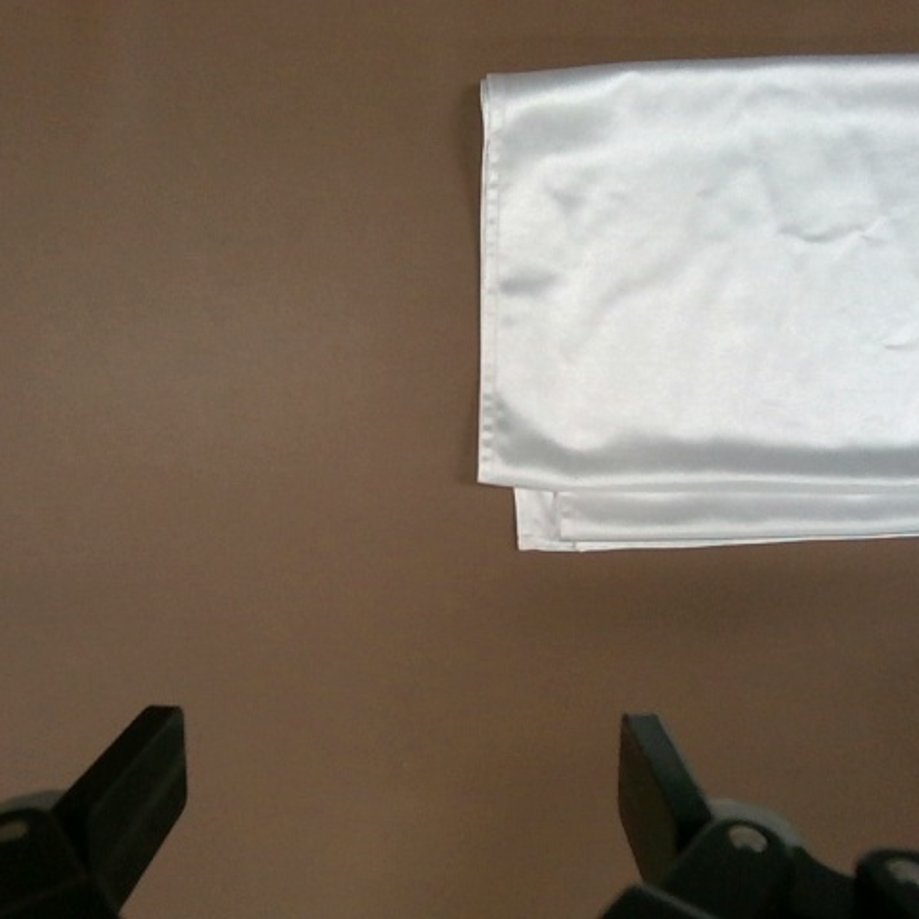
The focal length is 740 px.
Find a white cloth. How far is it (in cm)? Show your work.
Location: (770, 276)
Edge pixels: (759, 59), (778, 539)
Apparent size = √((778 - 759)² + (539 - 59)²) = 480 px
True size ≈ 36.0 cm
Depth = focal length · true size / apparent size = 740 · 36.0 / 480 = 55.5 cm
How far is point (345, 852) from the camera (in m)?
0.602
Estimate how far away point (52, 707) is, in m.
0.598
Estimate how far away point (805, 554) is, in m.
0.578
